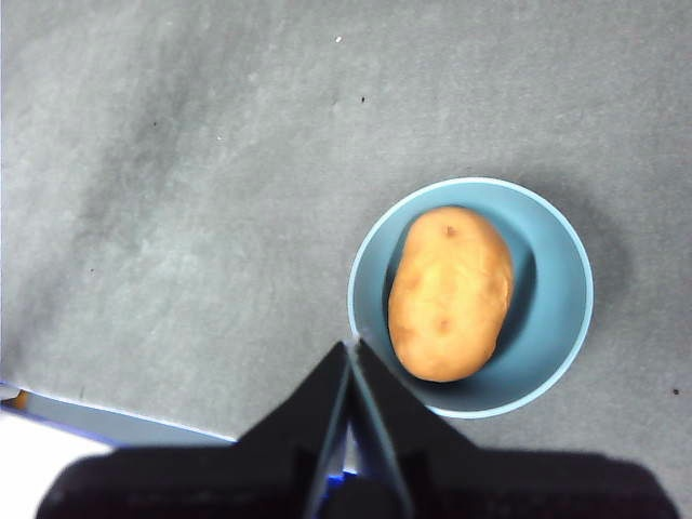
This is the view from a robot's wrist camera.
Query: Estimate, in the real 3D scene, the distance from the spot at <61, 293> to the spot at <583, 163>.
Result: Around 44.8 centimetres.
Query: Which one's nearer, the spot at <77, 316> or the spot at <583, 163>?
Result: The spot at <583, 163>.
Query: From the camera's point of view, is the spot at <61, 293> more than 20 centimetres away? Yes or no?
Result: Yes.
Query: What's the 3D distance the spot at <229, 410> to the spot at <167, 70>?
Result: Around 32.8 centimetres.
